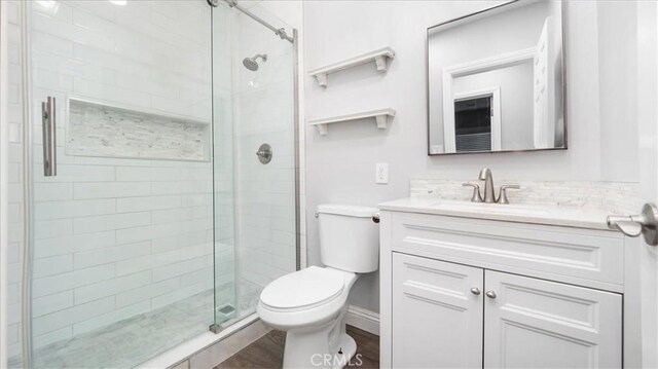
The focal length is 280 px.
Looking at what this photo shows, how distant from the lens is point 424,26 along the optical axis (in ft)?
4.83

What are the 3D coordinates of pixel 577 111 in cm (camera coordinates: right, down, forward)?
(100, -29, 113)

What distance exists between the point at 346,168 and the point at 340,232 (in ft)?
1.40

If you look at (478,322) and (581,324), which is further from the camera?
(478,322)

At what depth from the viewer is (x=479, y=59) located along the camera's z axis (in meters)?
1.32

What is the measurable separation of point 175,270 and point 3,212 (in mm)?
1112

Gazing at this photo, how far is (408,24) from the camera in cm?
151

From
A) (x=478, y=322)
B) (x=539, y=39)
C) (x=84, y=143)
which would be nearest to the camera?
(x=478, y=322)

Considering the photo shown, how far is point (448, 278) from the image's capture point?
3.40 feet

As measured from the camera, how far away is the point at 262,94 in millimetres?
1851

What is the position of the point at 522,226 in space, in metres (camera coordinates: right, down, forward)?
(0.62, 0.13, 0.90)

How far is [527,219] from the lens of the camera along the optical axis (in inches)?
34.7

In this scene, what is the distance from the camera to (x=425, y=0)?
4.82ft

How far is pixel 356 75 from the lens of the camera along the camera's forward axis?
1687mm

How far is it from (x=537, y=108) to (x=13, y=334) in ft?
7.80

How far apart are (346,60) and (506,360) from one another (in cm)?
154

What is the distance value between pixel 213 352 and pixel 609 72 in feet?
6.75

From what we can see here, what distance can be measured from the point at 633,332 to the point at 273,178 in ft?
5.67

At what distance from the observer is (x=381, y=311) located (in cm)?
119

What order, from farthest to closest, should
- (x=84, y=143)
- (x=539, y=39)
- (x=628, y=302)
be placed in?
(x=84, y=143)
(x=539, y=39)
(x=628, y=302)

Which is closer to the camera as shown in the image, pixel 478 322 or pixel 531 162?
pixel 478 322

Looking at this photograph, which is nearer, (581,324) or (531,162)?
(581,324)

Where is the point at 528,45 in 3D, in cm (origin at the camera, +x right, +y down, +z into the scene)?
(87, -60, 122)
